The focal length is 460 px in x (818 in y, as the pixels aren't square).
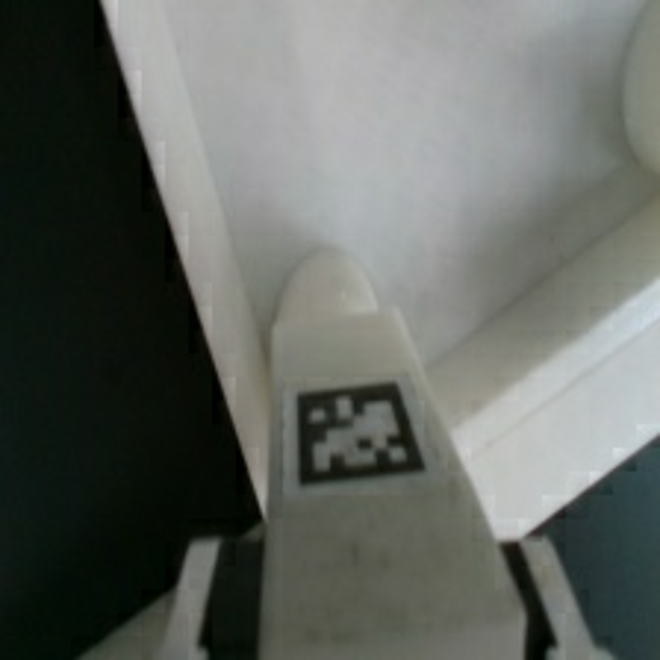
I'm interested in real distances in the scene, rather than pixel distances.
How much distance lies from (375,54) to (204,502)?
97 mm

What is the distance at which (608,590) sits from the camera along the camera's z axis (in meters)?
0.179

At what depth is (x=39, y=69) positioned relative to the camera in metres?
0.125

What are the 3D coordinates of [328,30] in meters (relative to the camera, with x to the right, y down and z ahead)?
(-0.002, -0.045, 0.128)

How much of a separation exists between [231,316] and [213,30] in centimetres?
4.4

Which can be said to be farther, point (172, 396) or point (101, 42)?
point (172, 396)

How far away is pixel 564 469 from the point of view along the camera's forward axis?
0.433ft

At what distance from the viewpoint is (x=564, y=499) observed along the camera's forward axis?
13.4cm

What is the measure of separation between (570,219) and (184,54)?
11.7cm

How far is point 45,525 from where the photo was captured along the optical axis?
0.496 feet

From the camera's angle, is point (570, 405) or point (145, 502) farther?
point (145, 502)

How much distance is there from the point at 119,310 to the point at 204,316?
4.4 cm

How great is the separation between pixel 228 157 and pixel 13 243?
0.208ft

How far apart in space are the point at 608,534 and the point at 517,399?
77mm

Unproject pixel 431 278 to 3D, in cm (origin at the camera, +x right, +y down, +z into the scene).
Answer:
(3.0, -0.8, 14.4)

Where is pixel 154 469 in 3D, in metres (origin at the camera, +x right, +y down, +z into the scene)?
(-0.058, 0.026, 0.151)

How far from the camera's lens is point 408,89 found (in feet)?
0.437

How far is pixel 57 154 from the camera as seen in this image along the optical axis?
0.426 feet

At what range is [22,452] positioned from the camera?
14.6 centimetres

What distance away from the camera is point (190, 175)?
110 mm
